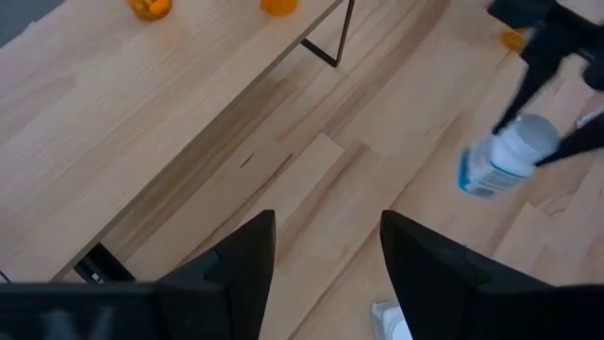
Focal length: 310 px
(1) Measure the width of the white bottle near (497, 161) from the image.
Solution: 47 millimetres
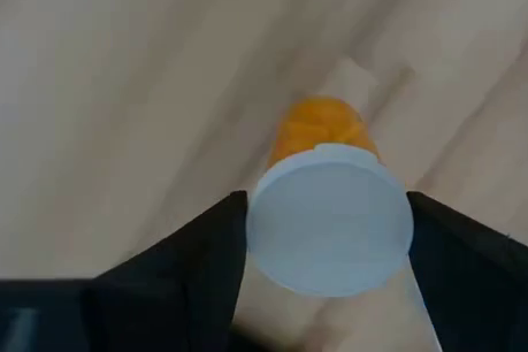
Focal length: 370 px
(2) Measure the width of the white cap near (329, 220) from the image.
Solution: 42 millimetres
